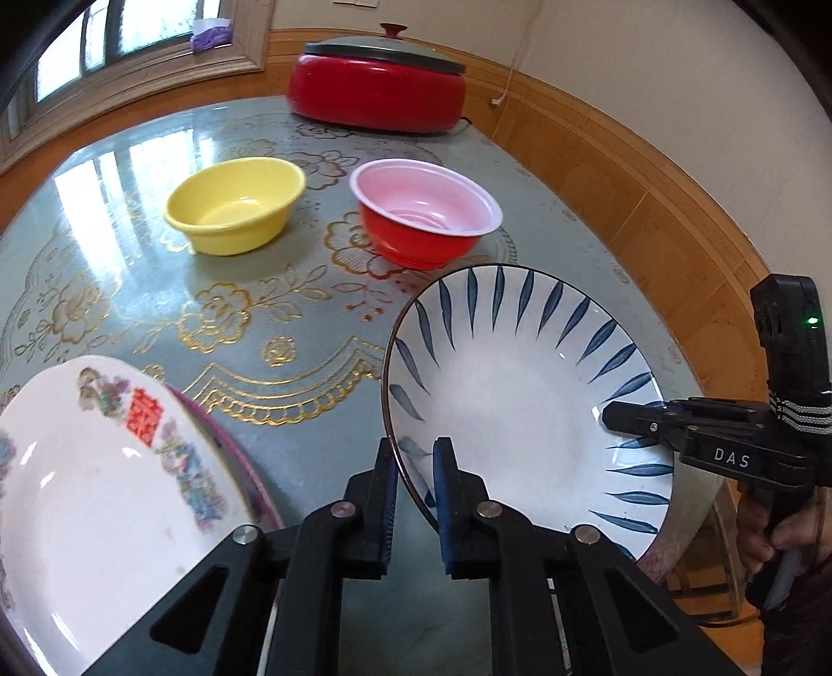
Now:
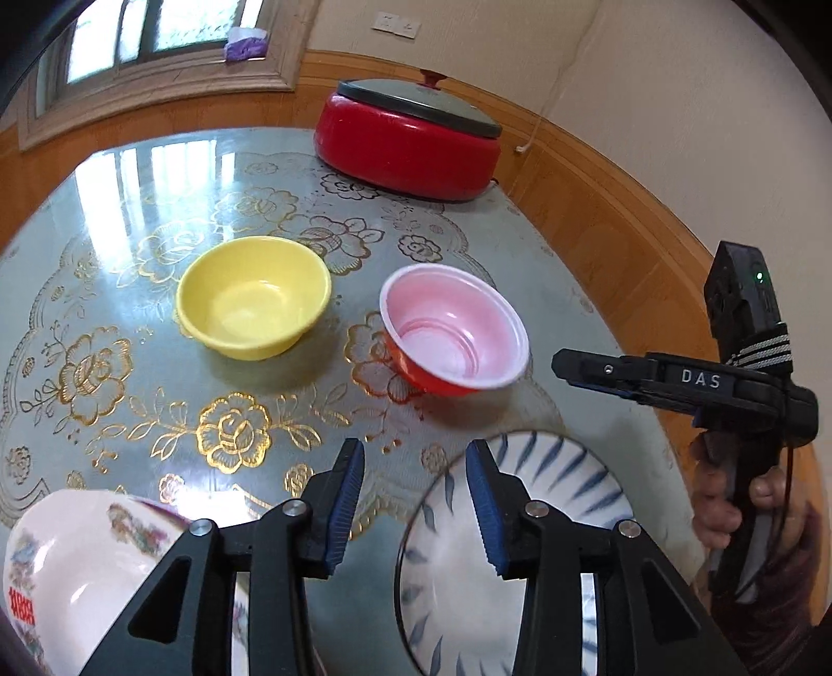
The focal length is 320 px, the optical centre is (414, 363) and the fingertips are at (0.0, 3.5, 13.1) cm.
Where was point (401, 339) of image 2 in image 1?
[376, 206]
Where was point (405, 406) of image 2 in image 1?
[386, 280]
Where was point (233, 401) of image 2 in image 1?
[214, 292]
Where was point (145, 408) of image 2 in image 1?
[131, 314]
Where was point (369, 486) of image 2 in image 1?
[350, 353]
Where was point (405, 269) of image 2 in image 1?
[373, 162]
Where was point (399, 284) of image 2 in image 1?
[369, 173]
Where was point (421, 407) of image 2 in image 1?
[403, 281]
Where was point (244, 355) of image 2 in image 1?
[225, 247]
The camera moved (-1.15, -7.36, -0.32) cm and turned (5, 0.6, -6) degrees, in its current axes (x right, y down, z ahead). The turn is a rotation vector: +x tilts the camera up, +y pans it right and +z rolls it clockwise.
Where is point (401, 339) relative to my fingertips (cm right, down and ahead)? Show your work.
Match in image 1: (376, 206)
Lens distortion: too large to triangulate
Depth ~ 25.6 cm
Right of the camera = (x - centre x) * depth / focal length = (401 - 414) * 25.6 / 320 = -1.0 cm
Down from the camera = (y - centre y) * depth / focal length = (339 - 363) * 25.6 / 320 = -1.9 cm
From the fingertips = (right, down, depth) - fingertips = (-1.0, -1.9, 25.6) - (0.0, 3.5, 13.1) = (-1.0, -5.4, 12.5) cm
Would the fingertips close on that exact spot? no
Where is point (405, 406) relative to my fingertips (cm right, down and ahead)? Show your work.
Match in image 1: (386, 280)
Lens distortion: small
Without the rotation = (386, 280) rotated by (-5, -0.6, 6) degrees = (390, 307)
Parallax in y = 307 - 406 = -99 px
Pixels from centre = 307 - 363 = -56 px
Depth = (focal length * move down - pixels from centre * move ahead) / parallax = (320 * (-7.36) - (-56) * (-0.32)) / (-99) = (-2355.2 - 17.92) / (-99) = -2373.12 / (-99) = 24.0 cm
Right of the camera = (x - centre x) * depth / focal length = (405 - 414) * 24.0 / 320 = -0.7 cm
Down from the camera = (y - centre y) * depth / focal length = (406 - 363) * 24.0 / 320 = 3.2 cm
From the fingertips = (right, down, depth) - fingertips = (-0.7, 3.2, 24.0) - (0.0, 3.5, 13.1) = (-0.7, -0.3, 10.9) cm
Would the fingertips close on that exact spot? no
